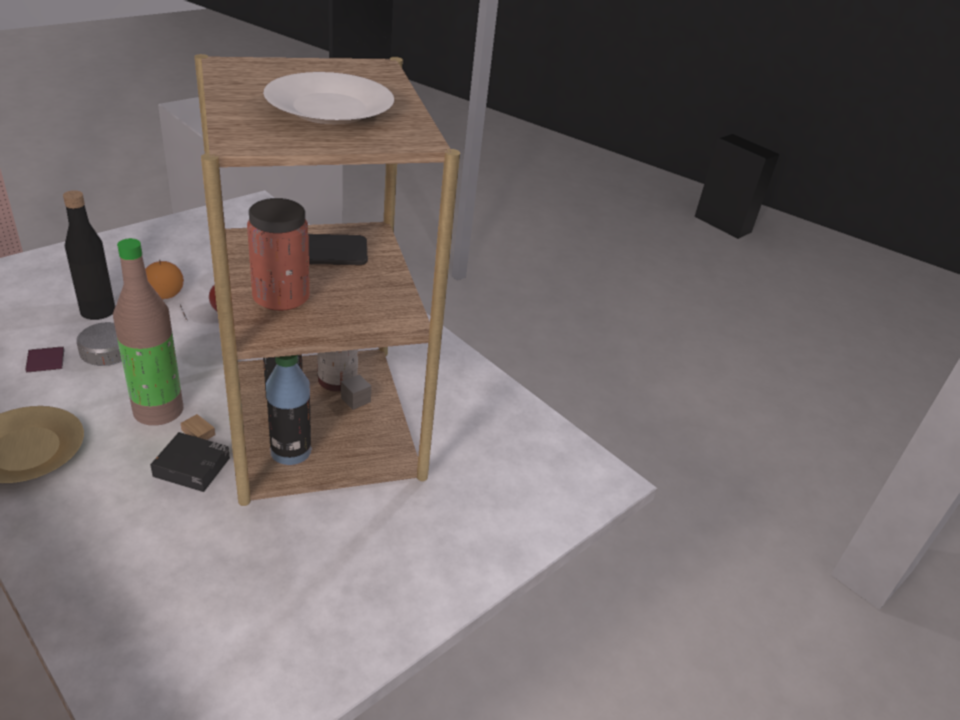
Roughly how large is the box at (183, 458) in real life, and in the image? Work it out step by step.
True size ≈ 9.1 cm
Opposite edges: (160, 452), (220, 470)
Size in the image = √((220 - 160)² + (470 - 452)²) = 63 px
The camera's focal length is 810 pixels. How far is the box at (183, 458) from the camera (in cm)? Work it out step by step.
Depth = focal length × true size / size in the image = 810 × 9.1 / 63 = 117.0 cm
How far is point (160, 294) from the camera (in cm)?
148.9
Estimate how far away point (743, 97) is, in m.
3.858
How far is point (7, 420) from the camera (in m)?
1.217
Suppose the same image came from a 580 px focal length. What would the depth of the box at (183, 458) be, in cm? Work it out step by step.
Depth = focal length × true size / size in the image = 580 × 9.1 / 63 = 83.8 cm
